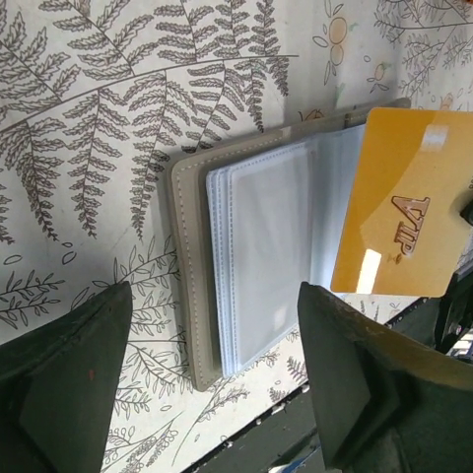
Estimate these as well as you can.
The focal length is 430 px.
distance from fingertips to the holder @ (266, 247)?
4.0 cm.
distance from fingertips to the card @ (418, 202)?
9.2 cm.
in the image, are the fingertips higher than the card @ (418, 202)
No.
